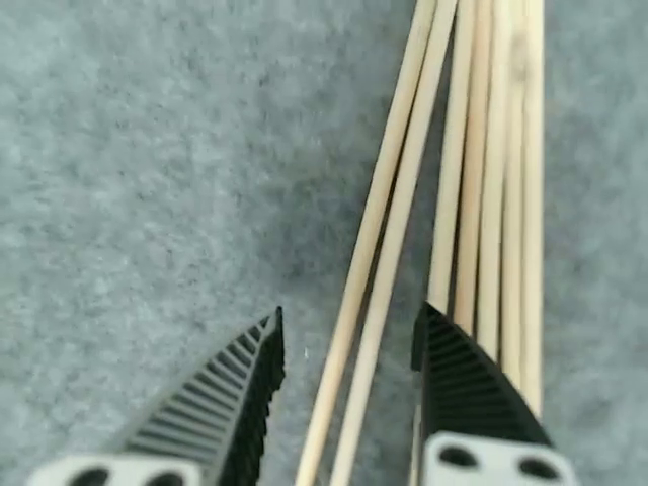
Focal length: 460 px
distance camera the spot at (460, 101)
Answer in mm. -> 137mm
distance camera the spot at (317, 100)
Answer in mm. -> 140mm
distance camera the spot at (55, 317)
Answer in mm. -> 145mm
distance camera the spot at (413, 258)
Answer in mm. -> 143mm
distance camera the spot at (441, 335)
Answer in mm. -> 110mm
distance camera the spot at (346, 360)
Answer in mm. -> 143mm
